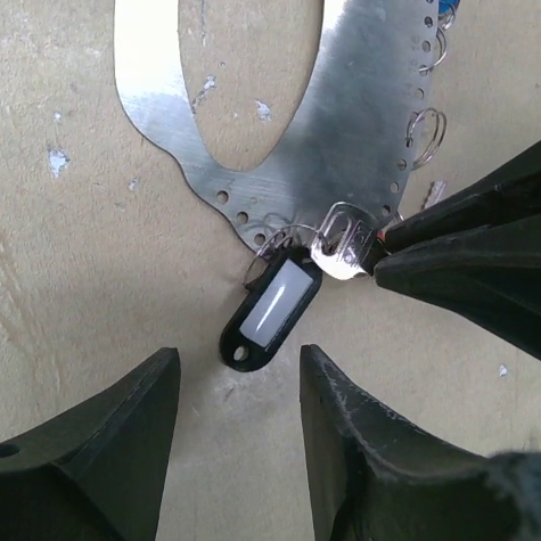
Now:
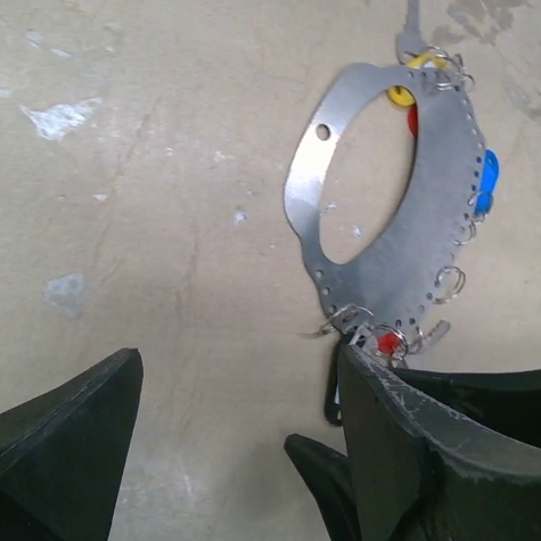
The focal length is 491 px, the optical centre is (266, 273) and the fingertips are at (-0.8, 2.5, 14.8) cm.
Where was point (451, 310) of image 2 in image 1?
[438, 167]
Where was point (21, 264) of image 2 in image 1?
out of view
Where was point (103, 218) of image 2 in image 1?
out of view
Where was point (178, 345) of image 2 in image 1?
[36, 389]
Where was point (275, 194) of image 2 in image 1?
[103, 101]
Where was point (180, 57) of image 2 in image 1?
out of view
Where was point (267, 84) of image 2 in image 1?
out of view
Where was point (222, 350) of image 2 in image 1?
[111, 365]
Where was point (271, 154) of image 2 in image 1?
[72, 36]
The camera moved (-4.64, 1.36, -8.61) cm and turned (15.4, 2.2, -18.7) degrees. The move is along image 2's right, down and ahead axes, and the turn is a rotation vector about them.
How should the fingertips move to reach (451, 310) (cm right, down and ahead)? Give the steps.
Match in image 1: (438, 167)
Lens distortion: small
Without the rotation = (438, 167) rotated by (-15.4, -2.2, 18.7) degrees = (419, 355)
Shift in y = 355 - 310 = 45 px
Pixels from centre = 355 - 273 = 82 px
Depth = (focal length * move down - pixels from centre * move ahead) / shift = (491 * 1.36 - 82 * (-8.61)) / 45 = (667.76 - (-706.02)) / 45 = 1373.78 / 45 = 30.5 cm
Right of the camera = (x - centre x) * depth / focal length = (451 - 266) * 30.5 / 491 = 11.5 cm
Down from the camera = (y - centre y) * depth / focal length = (310 - 273) * 30.5 / 491 = 2.3 cm
Offset = (right, down, depth) - fingertips = (11.5, 2.3, 30.5) - (-0.8, 2.5, 14.8) = (12.3, -0.2, 15.7) cm
Between the fingers? no
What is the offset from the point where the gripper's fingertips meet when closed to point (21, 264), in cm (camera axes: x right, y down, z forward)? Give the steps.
Match in image 1: out of view, so can't triangulate
Estimated depth ~ 18.5 cm
Right of the camera = (x - centre x) * depth / focal length = (21 - 266) * 18.5 / 491 = -9.2 cm
Down from the camera = (y - centre y) * depth / focal length = (264 - 273) * 18.5 / 491 = -0.3 cm
Offset = (right, down, depth) - fingertips = (-9.2, -0.3, 18.5) - (-0.8, 2.5, 14.8) = (-8.4, -2.8, 3.7) cm
Between the fingers? no
